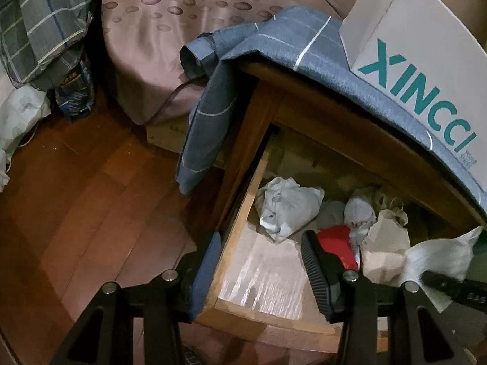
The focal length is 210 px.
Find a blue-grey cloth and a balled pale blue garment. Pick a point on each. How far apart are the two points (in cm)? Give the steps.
Blue-grey cloth: at (298, 38), depth ≈ 16.6 cm
Balled pale blue garment: at (289, 208), depth ≈ 28.5 cm
Gap across the image ≈ 17.2 cm
Depth gap = 28.5 − 16.6 = 11.9 cm
Straight-line distance = √(gap across the image² + depth gap²) = √(17.2² + 11.9²) = 20.9 cm
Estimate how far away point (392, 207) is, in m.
0.33
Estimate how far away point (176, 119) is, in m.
0.49
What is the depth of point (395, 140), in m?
0.16
